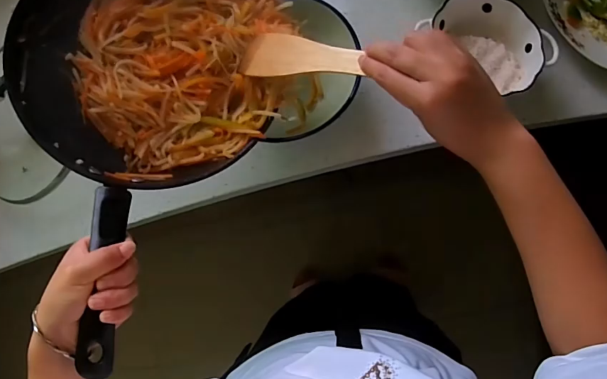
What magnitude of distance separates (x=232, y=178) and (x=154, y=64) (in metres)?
0.182

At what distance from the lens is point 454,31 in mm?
480

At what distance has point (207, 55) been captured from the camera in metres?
0.435

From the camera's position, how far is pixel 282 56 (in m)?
0.407

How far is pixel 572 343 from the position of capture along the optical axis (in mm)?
279

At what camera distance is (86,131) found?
38.2 cm

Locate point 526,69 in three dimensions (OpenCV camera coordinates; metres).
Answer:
(0.261, -0.153, 0.459)

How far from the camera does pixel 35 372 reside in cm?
29.8

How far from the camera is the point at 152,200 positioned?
0.563 m

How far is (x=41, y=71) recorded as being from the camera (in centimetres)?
35.6

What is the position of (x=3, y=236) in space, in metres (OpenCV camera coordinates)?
(-0.515, 0.058, 0.629)

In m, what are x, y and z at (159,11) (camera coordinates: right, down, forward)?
(-0.143, -0.193, 0.418)

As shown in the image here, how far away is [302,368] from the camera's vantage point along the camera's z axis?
382 millimetres
